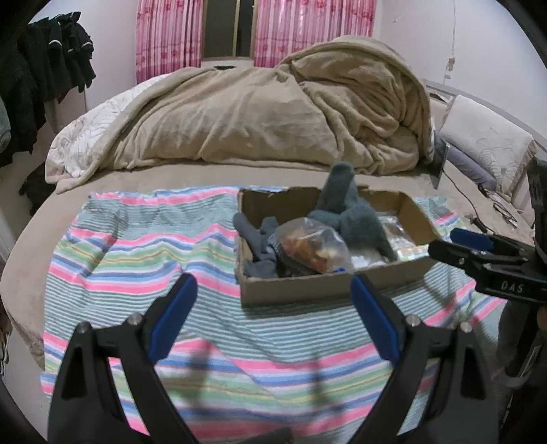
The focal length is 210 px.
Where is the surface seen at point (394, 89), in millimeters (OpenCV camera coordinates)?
(330, -353, 410)

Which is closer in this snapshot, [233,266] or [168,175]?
[233,266]

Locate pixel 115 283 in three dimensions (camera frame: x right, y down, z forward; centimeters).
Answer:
(-20.1, 8.0, 20.4)

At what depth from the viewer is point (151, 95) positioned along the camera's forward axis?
44.1 centimetres

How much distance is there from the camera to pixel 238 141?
0.452 metres

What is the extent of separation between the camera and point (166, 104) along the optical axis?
17.93 inches

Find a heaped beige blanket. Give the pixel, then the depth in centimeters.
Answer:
[274,112], 44.1 centimeters

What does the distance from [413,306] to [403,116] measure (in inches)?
22.15

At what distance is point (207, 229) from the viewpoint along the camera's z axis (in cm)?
27.7

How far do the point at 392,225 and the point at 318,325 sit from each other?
0.561 feet

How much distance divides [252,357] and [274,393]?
0.147 ft

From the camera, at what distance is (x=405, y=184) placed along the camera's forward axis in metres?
0.534

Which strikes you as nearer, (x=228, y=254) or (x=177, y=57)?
(x=228, y=254)

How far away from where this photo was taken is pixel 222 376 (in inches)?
5.19

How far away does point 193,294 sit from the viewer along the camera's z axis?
10.8 cm

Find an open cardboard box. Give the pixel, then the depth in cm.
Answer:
(308, 290), 19.2 cm

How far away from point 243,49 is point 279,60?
51.6cm

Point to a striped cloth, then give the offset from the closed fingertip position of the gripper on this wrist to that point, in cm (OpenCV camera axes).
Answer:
(144, 260), offset (-16.9, 1.7, 10.7)

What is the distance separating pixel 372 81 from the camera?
0.406 meters

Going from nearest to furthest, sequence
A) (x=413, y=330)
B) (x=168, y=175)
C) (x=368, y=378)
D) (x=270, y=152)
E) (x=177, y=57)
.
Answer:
(x=413, y=330) → (x=368, y=378) → (x=168, y=175) → (x=270, y=152) → (x=177, y=57)
